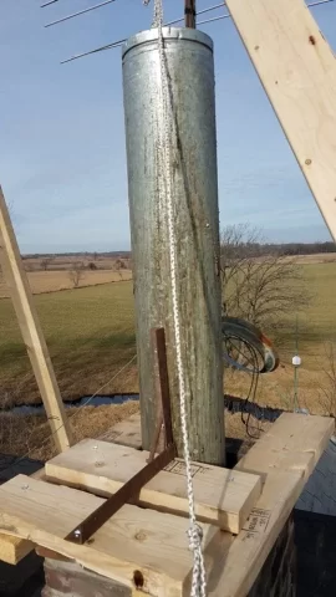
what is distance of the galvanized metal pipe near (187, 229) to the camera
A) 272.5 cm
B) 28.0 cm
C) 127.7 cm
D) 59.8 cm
C) 127.7 cm
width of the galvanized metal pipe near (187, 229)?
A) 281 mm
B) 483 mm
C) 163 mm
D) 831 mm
C) 163 mm
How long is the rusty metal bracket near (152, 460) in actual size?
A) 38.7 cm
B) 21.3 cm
A) 38.7 cm
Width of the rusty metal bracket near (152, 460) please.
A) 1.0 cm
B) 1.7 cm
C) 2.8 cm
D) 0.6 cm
C) 2.8 cm
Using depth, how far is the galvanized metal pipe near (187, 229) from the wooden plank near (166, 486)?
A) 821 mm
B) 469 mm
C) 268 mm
B) 469 mm
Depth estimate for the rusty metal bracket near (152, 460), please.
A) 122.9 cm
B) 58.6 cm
A) 122.9 cm
